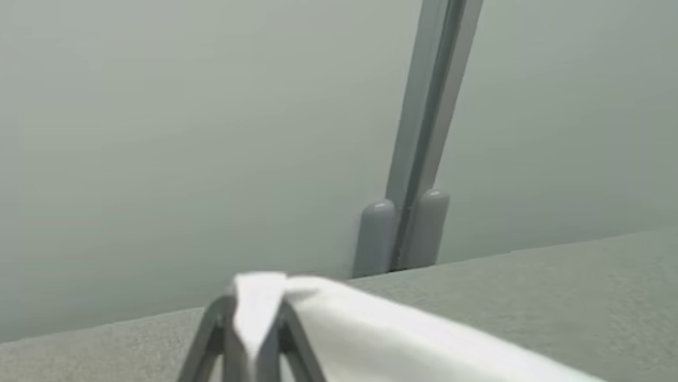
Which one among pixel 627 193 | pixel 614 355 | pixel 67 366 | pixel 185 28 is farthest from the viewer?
pixel 627 193

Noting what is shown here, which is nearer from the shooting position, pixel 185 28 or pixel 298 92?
pixel 185 28

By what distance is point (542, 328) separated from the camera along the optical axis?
38.8 centimetres

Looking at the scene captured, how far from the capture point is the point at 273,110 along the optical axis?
59.2 cm

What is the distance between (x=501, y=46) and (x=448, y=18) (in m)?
0.073

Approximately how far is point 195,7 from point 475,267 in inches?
11.76

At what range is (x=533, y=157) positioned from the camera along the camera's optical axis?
0.770 metres

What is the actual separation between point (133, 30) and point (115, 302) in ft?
0.940

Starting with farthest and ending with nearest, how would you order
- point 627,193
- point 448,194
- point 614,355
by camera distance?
point 627,193
point 448,194
point 614,355

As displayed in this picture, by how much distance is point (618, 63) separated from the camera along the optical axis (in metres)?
0.735

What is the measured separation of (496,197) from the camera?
0.787 m

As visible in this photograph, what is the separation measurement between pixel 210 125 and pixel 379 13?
18.1 cm

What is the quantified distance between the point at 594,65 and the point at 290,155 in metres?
0.349

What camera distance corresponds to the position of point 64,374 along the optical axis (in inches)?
12.72

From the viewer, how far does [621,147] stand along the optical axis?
0.811 meters

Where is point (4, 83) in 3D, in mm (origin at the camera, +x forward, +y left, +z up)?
(480, 264, 86)

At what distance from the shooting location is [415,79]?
64.7 centimetres

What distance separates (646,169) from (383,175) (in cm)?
37.8

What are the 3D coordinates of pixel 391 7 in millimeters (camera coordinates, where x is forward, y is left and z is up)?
(587, -45, 162)

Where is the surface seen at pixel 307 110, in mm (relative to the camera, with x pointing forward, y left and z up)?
(607, 31, 75)

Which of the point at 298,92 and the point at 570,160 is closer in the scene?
the point at 298,92

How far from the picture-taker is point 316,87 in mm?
599

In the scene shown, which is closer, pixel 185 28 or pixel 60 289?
pixel 185 28
